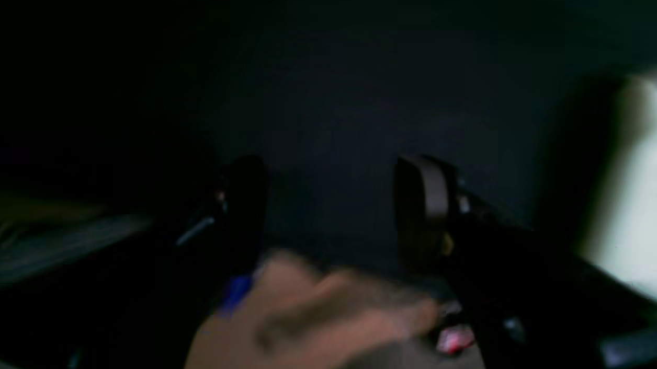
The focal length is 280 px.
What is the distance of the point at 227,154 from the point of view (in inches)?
10.21

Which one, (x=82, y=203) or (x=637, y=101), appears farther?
(x=82, y=203)

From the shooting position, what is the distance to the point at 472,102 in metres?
0.221

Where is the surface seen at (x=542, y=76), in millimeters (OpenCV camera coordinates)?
(163, -83, 211)

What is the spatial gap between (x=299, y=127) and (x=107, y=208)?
209 millimetres

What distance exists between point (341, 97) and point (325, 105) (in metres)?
0.016

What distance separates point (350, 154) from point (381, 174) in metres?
0.031

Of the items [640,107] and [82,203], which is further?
[82,203]

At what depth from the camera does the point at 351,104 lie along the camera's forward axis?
23.8 centimetres

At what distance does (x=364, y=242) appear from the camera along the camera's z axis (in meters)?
0.246

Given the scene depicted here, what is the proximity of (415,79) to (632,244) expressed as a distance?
0.207 m

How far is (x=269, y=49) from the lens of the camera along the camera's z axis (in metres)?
0.247

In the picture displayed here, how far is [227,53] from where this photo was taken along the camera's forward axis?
0.831 feet

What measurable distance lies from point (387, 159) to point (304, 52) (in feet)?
0.376

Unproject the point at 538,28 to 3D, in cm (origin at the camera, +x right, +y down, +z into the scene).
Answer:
(15.9, -11.8, 20.9)

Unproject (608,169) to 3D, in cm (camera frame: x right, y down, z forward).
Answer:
(21.0, -1.2, 20.5)

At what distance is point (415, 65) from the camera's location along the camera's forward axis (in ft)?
0.741

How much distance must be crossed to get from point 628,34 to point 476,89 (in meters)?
0.114

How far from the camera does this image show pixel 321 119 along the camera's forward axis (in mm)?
243

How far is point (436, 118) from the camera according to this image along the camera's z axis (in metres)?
0.227
